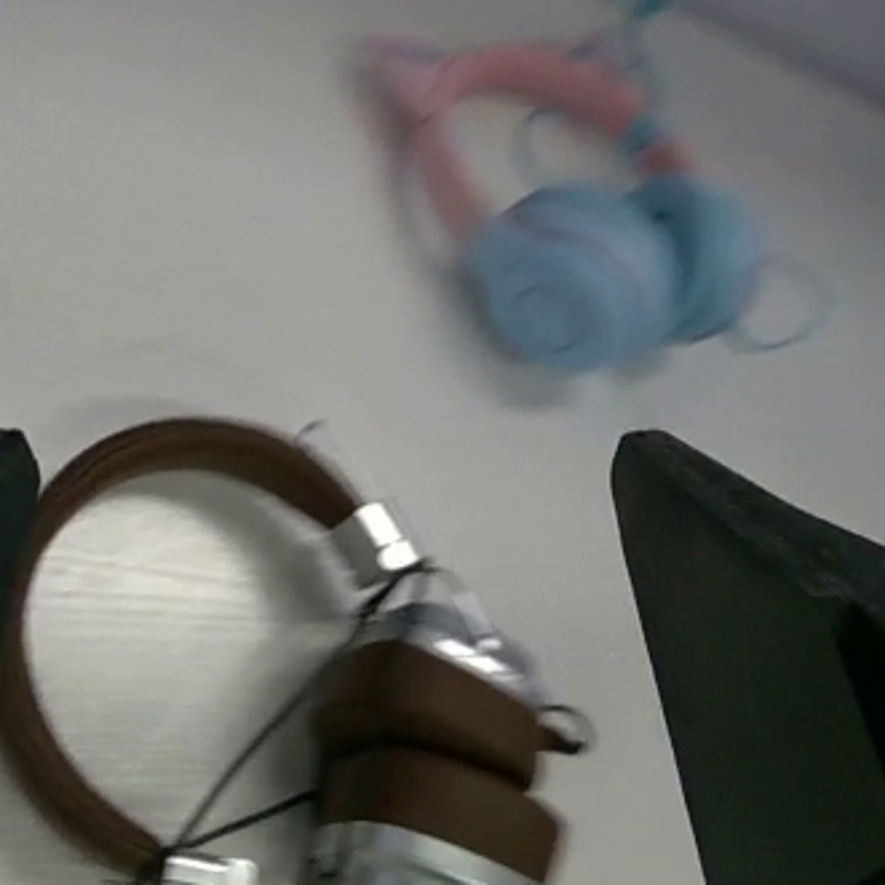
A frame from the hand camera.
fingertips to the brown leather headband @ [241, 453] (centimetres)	23.1
